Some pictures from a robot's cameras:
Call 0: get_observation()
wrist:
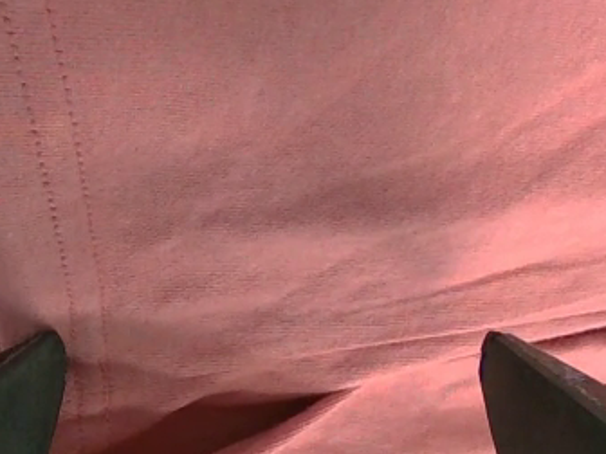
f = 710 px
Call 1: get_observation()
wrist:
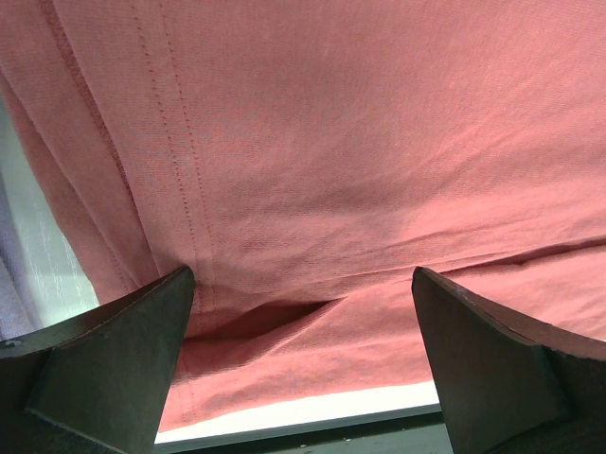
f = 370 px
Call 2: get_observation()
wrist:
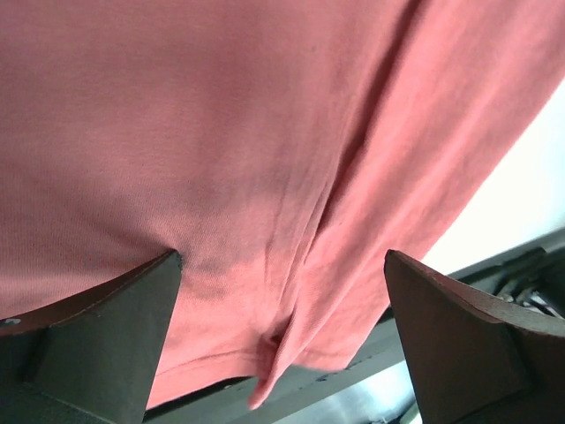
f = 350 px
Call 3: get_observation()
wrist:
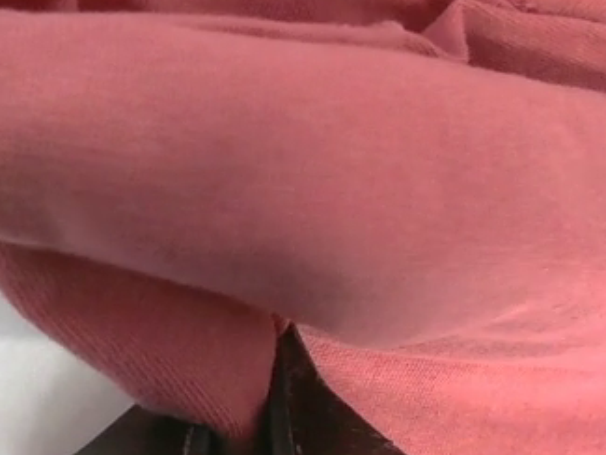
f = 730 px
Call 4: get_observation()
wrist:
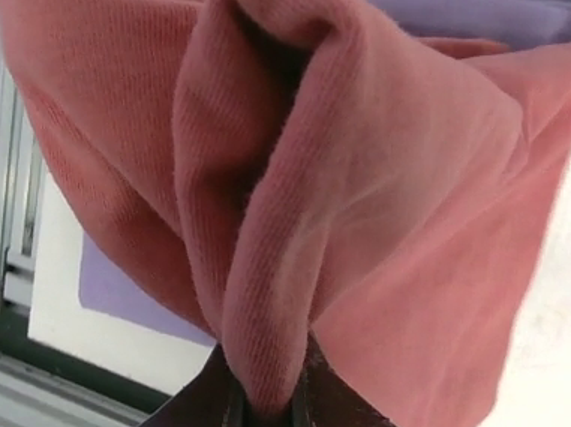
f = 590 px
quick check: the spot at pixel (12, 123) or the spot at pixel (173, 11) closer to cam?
the spot at pixel (173, 11)
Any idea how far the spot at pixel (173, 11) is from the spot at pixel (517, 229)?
around 22.7 centimetres
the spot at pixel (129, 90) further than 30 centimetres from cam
no
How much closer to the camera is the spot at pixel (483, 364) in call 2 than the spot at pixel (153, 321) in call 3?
3.0 centimetres
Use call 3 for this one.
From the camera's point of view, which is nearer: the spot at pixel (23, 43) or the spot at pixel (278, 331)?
the spot at pixel (23, 43)
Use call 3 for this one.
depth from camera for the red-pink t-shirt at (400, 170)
around 10.9 centimetres
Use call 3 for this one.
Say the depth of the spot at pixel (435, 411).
around 15.4 centimetres
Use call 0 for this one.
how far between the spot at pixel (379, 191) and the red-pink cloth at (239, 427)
around 6.4 centimetres
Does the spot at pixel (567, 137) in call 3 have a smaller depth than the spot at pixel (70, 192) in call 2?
no
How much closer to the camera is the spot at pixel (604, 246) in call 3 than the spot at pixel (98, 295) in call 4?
24.5 centimetres
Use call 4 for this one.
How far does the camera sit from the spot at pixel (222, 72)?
around 9.8 centimetres
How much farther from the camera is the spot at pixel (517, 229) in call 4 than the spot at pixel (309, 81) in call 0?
17.1 centimetres
